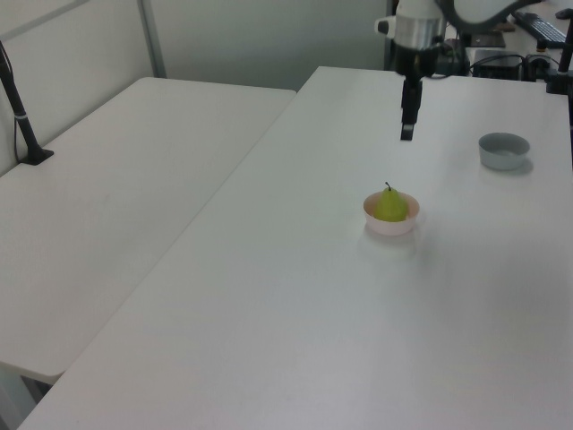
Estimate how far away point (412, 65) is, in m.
0.952
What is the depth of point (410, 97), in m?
0.952
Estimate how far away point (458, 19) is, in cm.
80.5
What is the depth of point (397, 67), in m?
0.973
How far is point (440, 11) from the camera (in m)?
0.900
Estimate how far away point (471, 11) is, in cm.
78.7
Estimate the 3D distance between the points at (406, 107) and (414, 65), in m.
0.073
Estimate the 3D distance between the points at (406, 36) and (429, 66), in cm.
7.0
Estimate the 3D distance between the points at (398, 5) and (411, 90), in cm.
14.3
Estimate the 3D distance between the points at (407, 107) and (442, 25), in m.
0.145
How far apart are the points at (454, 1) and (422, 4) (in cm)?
10.5
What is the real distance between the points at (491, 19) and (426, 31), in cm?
13.5
